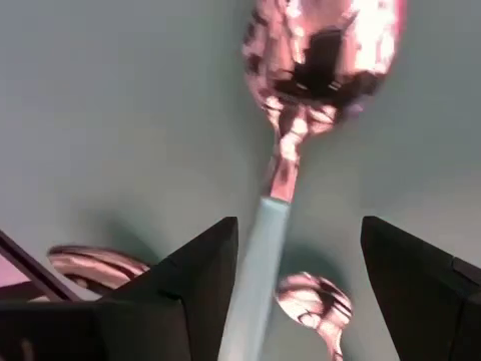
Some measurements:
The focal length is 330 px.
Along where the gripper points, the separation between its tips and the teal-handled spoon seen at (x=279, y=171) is 0.4 inches.
